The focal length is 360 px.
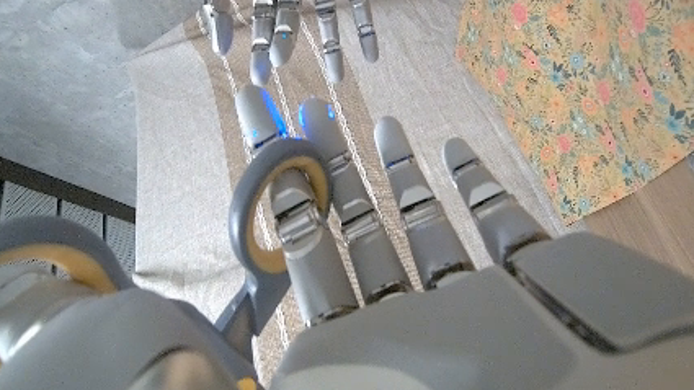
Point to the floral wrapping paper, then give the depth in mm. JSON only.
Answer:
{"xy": [647, 28], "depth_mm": 255}

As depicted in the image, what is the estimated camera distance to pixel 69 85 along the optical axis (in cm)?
110.8

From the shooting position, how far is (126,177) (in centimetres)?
155.0

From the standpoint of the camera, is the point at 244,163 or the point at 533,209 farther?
the point at 244,163

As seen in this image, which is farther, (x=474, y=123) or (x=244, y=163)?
(x=244, y=163)

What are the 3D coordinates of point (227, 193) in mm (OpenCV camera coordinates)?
(-250, -3, 756)

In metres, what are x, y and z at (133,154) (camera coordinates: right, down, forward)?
(-0.850, -0.148, 1.436)

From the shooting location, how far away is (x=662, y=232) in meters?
0.36

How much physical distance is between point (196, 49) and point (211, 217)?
1.494 ft

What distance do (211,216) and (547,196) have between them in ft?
2.02

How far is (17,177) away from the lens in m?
1.29

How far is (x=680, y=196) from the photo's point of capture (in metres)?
0.32

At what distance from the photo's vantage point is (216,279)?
2.239ft

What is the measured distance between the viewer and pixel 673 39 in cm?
23.7

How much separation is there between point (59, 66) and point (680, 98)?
53.15 inches

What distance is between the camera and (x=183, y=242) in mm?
748

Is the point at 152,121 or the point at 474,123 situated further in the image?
the point at 152,121

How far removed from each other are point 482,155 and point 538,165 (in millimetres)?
99
